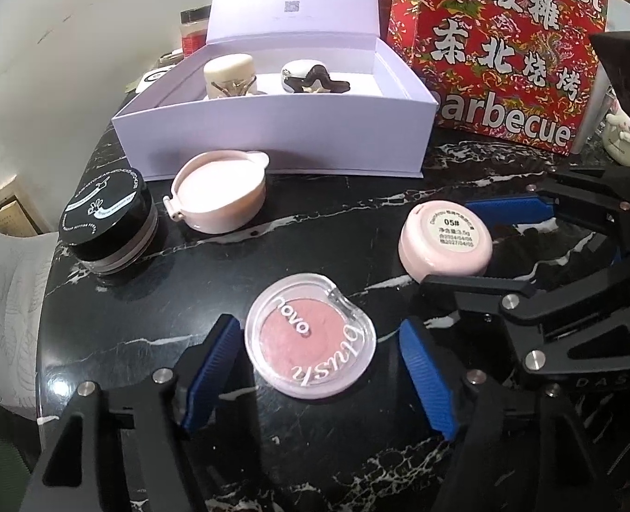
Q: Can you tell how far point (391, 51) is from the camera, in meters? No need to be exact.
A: Close to 0.22 meters.
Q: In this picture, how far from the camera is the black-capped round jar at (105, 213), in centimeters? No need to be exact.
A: 13 centimeters from the camera.
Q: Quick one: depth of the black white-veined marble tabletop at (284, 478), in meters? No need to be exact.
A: The black white-veined marble tabletop at (284, 478) sits about 0.09 meters away.
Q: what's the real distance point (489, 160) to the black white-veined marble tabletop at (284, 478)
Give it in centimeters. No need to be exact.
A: 27 centimeters
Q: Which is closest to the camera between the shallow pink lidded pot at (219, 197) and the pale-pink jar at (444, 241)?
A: The pale-pink jar is the nearer one.
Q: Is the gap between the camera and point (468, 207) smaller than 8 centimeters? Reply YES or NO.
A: NO
